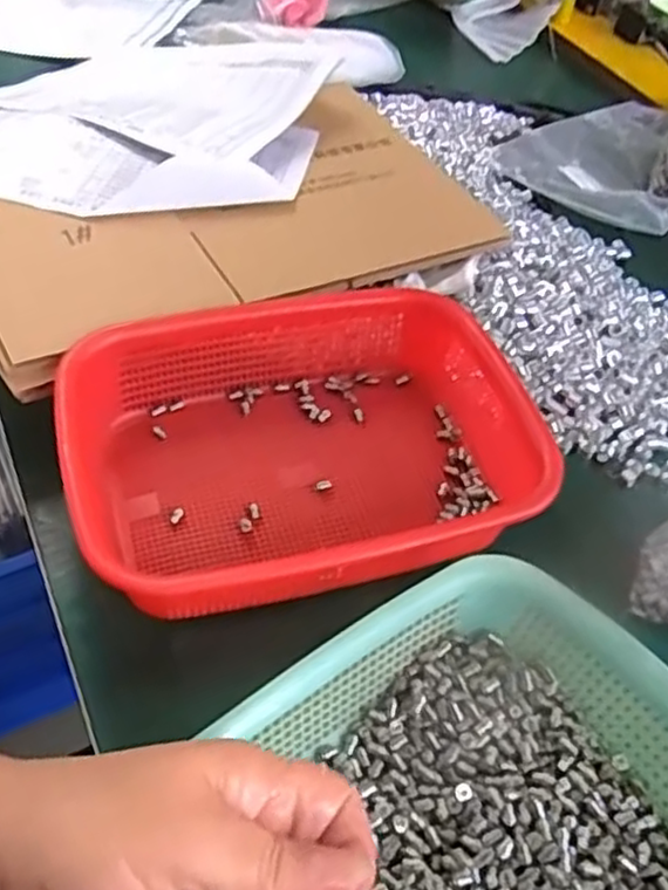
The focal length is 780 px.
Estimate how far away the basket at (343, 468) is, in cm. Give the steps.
Opposite edges: (63, 491), (531, 398)
Physical span ≈ 31.5 cm
Span in pixels = √((531 − 63)² + (491 − 398)²) = 477 px
Distance = focal length × physical span / span in pixels = 780 × 31.5 / 477 = 51.5 cm
